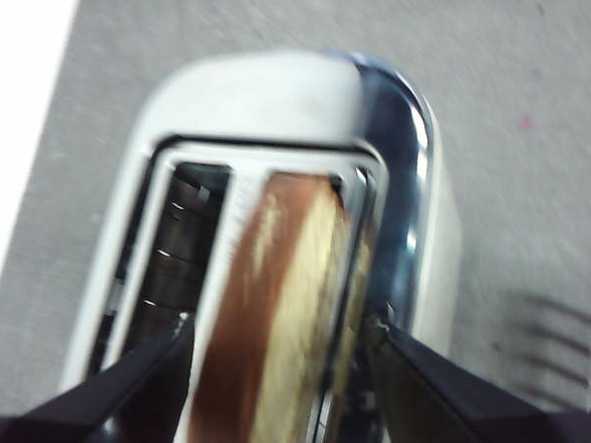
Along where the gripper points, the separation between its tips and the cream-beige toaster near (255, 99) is 10 centimeters.
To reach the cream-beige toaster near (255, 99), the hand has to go left.
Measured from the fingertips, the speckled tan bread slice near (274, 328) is 4 centimeters away.
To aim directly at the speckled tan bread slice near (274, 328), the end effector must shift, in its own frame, down.
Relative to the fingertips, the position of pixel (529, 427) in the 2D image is lower.
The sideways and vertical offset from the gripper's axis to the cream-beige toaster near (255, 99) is 1 centimeter left and 6 centimeters up.
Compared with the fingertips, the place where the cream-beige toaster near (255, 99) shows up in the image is higher.
